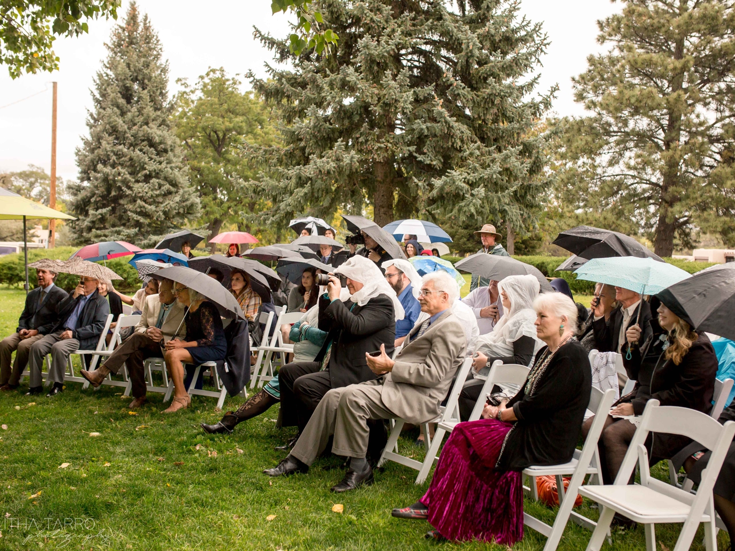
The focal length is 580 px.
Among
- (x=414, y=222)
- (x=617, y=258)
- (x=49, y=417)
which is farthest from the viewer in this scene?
(x=414, y=222)

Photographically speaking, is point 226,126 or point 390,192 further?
point 226,126

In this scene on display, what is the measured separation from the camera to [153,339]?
6302mm

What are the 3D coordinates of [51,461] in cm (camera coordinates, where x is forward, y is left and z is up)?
(464, 250, -148)

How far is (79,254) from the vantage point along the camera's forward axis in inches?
405

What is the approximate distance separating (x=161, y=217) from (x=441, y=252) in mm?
15342

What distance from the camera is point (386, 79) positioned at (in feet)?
50.1

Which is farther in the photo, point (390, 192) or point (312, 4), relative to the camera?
point (390, 192)

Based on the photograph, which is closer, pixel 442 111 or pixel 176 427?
pixel 176 427

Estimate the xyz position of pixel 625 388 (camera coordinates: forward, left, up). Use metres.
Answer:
(4.23, -1.90, -0.83)

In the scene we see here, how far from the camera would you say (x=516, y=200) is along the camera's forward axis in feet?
56.1

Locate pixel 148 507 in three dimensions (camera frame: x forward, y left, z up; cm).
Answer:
(381, 143, -151)

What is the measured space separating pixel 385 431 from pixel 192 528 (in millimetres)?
1742

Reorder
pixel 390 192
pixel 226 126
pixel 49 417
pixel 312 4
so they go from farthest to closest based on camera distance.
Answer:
1. pixel 226 126
2. pixel 390 192
3. pixel 312 4
4. pixel 49 417

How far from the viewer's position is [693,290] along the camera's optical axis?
316 cm

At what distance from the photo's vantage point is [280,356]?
759 cm

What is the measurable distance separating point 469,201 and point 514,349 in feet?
35.3

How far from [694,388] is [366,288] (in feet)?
8.05

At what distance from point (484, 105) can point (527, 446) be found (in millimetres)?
14176

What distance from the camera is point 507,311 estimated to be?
5.22m

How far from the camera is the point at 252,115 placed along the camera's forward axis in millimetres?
33128

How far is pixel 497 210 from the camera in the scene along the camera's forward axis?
638 inches

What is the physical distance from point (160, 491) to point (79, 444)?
1.44 m
